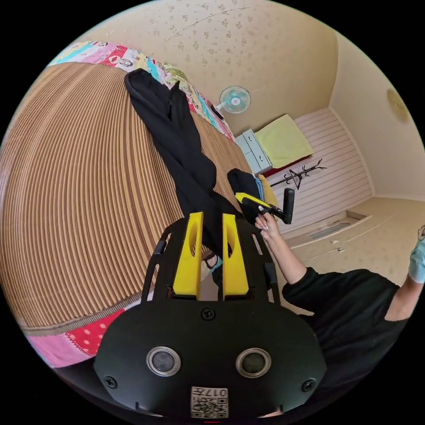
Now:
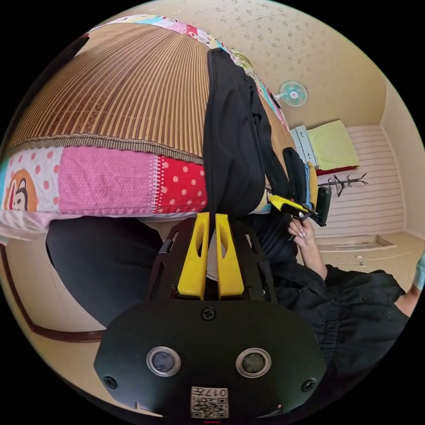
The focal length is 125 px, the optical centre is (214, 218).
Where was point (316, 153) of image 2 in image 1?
[267, 153]
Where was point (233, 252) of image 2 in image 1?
moved
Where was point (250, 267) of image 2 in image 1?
on the gripper
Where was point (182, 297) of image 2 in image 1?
on the gripper
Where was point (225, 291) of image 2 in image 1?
on the gripper
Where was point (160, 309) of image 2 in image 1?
on the gripper
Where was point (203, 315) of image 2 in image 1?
on the gripper
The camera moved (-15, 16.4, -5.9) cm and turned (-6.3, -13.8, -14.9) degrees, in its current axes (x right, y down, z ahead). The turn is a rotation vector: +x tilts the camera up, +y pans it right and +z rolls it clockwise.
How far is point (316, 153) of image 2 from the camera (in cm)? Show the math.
Same point in image 1: (267, 153)
Lens distortion: too large to triangulate
Estimated depth: about 182.8 cm
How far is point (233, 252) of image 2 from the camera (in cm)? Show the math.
Same point in image 1: it moved, so can't triangulate
Estimated depth: about 8.4 cm
